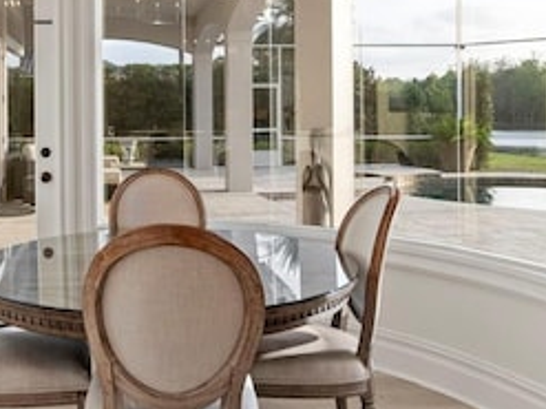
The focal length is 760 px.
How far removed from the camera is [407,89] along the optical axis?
3.97m

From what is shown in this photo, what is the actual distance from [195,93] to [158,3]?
1.89 ft

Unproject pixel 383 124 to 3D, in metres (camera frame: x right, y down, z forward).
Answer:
(0.55, -0.42, 4.05)

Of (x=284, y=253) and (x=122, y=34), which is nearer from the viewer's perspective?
(x=284, y=253)

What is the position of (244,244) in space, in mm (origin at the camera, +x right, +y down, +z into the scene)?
(-124, 152, 3089)

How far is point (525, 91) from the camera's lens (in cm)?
357

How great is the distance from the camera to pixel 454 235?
3.82 metres

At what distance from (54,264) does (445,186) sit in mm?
2039

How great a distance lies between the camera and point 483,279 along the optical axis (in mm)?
3517

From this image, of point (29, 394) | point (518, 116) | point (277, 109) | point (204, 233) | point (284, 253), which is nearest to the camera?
point (204, 233)

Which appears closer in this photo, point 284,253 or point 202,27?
point 284,253

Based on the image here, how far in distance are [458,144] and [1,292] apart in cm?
240

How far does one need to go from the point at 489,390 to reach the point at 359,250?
108 centimetres

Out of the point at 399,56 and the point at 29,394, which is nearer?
the point at 29,394

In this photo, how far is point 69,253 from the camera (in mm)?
2872

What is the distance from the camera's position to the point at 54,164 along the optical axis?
4.28 metres

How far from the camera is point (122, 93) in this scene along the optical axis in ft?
14.2

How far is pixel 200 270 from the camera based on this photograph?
6.06 feet

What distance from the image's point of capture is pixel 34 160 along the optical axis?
14.1ft

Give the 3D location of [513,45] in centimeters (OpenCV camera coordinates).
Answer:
(105, -73, 359)

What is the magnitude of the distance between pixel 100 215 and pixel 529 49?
2385 millimetres

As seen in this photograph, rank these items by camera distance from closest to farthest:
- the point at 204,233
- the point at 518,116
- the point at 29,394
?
1. the point at 204,233
2. the point at 29,394
3. the point at 518,116

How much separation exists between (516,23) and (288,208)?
152 cm
